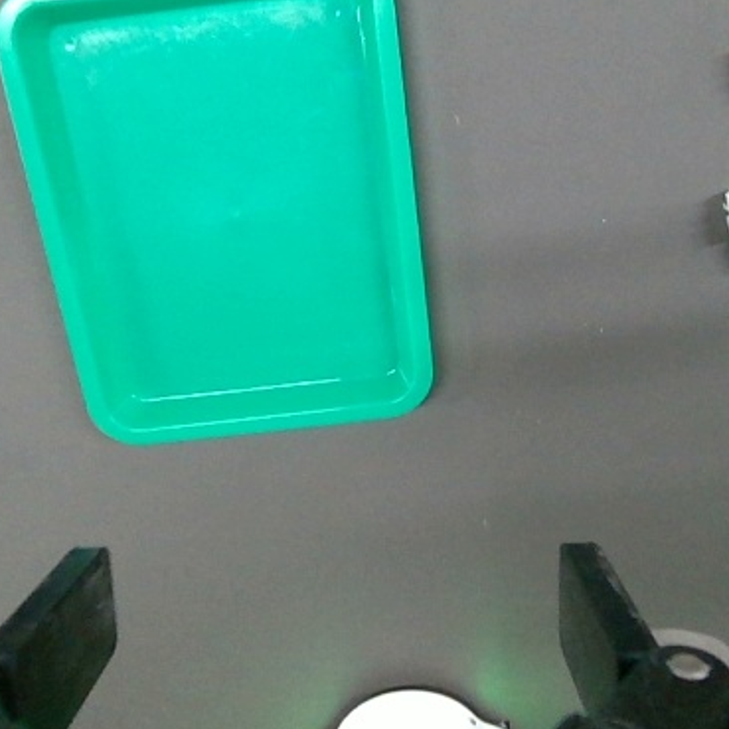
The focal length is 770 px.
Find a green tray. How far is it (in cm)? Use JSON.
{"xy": [224, 200], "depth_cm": 56.0}
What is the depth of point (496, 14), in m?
0.524
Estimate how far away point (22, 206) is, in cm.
56.1
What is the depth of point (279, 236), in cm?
56.9
